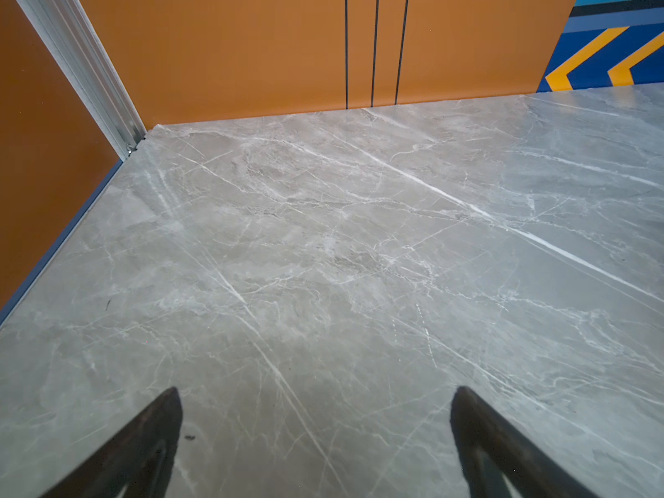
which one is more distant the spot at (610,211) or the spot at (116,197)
spot at (116,197)

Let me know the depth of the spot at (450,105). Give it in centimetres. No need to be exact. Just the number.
40

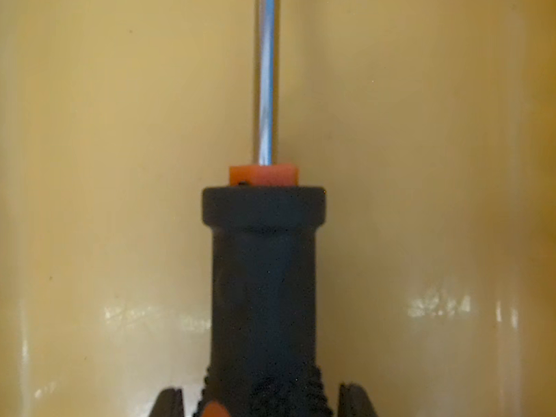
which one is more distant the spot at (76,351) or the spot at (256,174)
spot at (76,351)

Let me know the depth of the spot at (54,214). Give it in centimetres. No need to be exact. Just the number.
13

